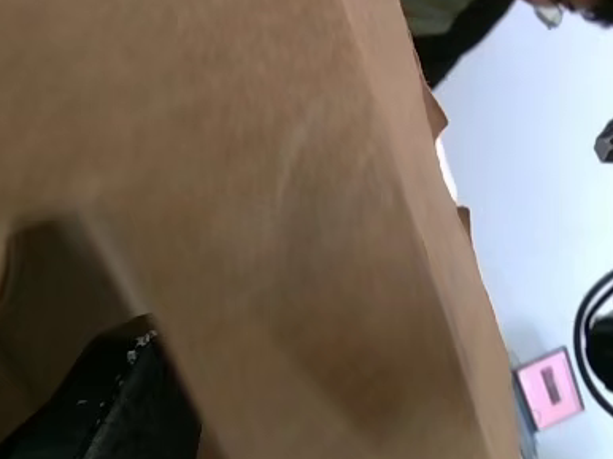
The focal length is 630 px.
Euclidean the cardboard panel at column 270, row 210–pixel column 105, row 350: 0.025 m
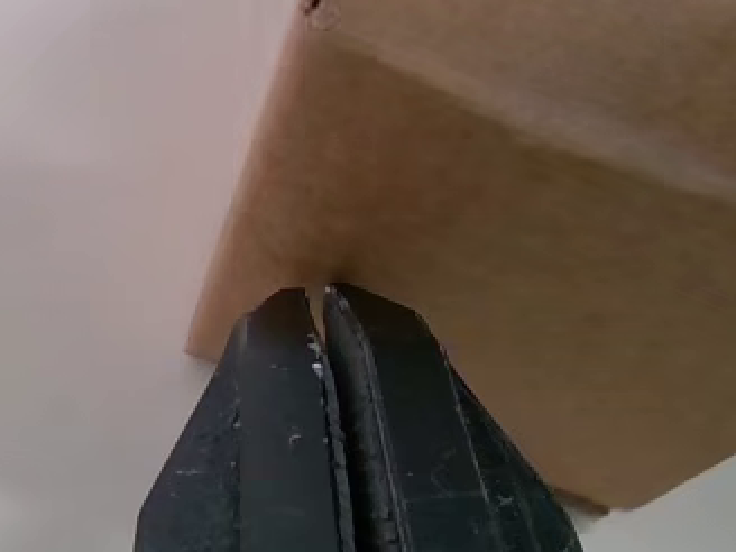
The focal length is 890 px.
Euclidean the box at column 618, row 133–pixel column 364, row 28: 0.023 m
